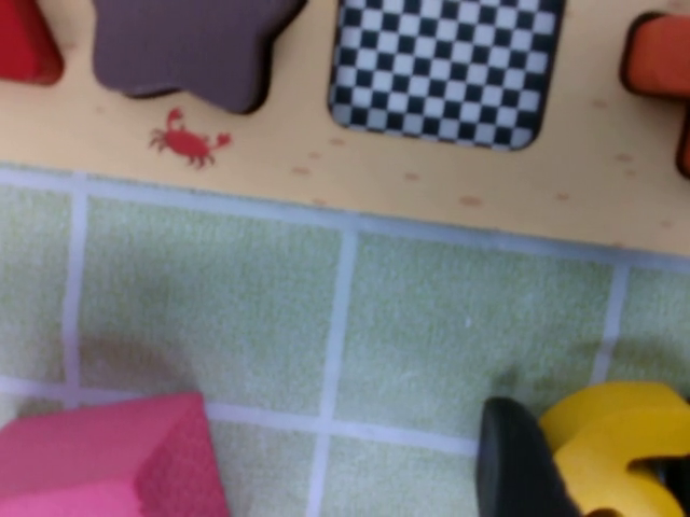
Measure pixel (x=223, y=361) to pixel (x=293, y=122), straight line. Use cm. Roughly is fine.
5 centimeters.

i need the depth for pixel (x=284, y=60)
Use cm. Roughly is fine.
11 centimeters.

I'd like the distance from the camera to pixel (x=446, y=444). Use cm. Roughly is fine.
13 centimeters.

Pixel (x=446, y=444) from pixel (x=473, y=474), distance? Use cm. Roughly is fine.
1 centimeter.

Depth of pixel (x=285, y=283) from the viewer? Use cm. Roughly is fine.
13 centimeters.

